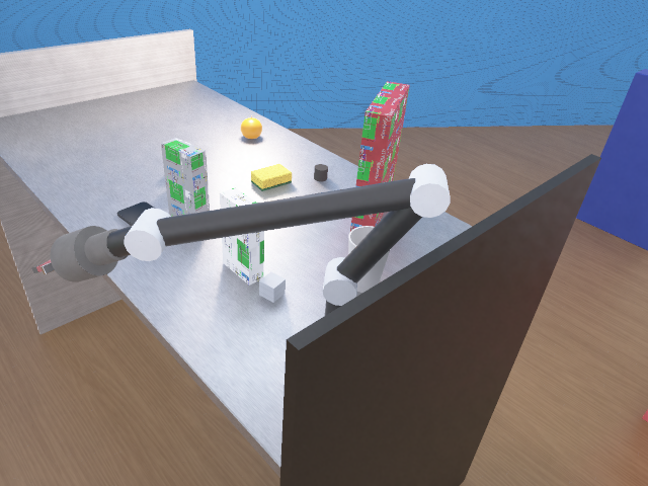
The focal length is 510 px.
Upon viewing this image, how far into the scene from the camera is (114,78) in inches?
68.99

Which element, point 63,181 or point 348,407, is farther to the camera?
point 63,181

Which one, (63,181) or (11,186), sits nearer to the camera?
(63,181)

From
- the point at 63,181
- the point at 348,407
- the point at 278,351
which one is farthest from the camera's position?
the point at 63,181

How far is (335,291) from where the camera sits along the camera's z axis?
0.796 m

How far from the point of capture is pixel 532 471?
5.574ft

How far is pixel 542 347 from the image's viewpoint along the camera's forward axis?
2.167 metres

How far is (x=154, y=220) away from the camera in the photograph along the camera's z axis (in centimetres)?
71.8

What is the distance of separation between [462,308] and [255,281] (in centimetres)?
41.0

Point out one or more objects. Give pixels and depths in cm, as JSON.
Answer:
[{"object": "sponge", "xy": [270, 177], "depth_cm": 131.7}, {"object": "box", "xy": [381, 142], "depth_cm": 104.4}, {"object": "block", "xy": [271, 287], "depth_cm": 96.5}]

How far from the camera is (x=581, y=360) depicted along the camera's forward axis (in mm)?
2122

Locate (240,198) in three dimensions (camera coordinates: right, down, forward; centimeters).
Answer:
(-15.6, -8.2, 95.8)

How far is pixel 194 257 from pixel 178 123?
714 mm

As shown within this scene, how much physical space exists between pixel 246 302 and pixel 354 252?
29.7cm

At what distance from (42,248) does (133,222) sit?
924 mm

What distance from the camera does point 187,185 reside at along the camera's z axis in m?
1.096

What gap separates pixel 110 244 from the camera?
0.746m

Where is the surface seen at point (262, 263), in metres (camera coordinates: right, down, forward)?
(-0.121, 0.041, 1.015)
